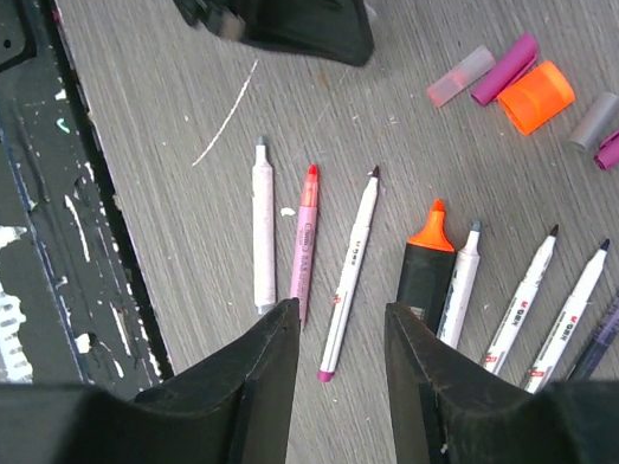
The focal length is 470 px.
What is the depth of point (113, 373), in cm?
33.2
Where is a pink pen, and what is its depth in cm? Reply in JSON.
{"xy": [308, 211], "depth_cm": 28.1}
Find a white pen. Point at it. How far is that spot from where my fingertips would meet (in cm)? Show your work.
Where the fingertips would meet: at (340, 310), depth ≈ 14.9 cm
White pen: at (360, 232), depth ≈ 27.6 cm
Forward = object depth − fingertip depth = 27.6 − 14.9 = 12.7 cm
Right of the fingertips ≈ 1.0 cm
Down from the fingertips ≈ -3.1 cm
Distance = √(forward² + right² + down²) = √(12.7² + 1.0² + (-3.1)²) = 13.1 cm
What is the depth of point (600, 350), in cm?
25.2
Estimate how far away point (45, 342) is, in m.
0.340
